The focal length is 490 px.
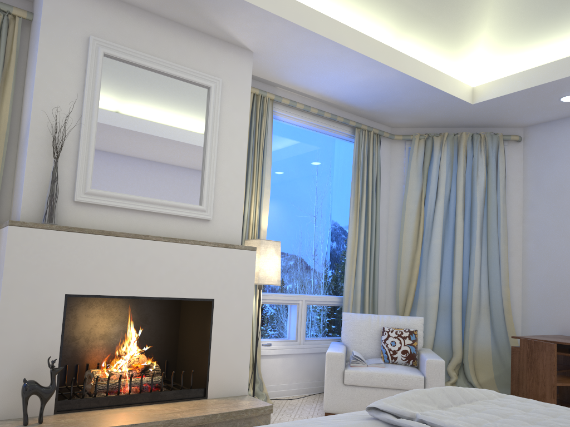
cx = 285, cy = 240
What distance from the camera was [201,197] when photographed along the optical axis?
3.14 meters

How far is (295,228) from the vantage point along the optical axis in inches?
165

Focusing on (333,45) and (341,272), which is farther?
(341,272)

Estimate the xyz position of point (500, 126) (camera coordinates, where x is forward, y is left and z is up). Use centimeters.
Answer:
(466, -203, 107)

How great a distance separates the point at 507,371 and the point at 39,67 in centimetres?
424

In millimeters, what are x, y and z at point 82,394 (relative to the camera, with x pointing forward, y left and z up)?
(2793, 1150, -877)

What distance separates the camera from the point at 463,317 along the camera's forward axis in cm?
450

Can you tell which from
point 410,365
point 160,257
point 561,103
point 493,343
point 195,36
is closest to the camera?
point 160,257

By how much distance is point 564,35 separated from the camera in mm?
3576

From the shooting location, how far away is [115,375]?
114 inches

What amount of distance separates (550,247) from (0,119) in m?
4.31

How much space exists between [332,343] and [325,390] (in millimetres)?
580

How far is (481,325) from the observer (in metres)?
4.46

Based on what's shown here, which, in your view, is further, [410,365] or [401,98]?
[401,98]

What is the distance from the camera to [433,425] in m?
1.28

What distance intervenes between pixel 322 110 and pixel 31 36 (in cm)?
232

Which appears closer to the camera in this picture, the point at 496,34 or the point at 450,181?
the point at 496,34

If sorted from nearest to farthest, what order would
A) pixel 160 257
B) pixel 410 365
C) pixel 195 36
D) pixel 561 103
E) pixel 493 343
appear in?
pixel 160 257
pixel 195 36
pixel 410 365
pixel 561 103
pixel 493 343

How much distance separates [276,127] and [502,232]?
2274 mm

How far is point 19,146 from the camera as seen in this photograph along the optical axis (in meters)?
2.82

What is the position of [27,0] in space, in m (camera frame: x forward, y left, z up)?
(2.95, 1.54, 1.43)

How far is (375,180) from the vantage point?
459cm

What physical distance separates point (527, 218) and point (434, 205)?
2.77ft
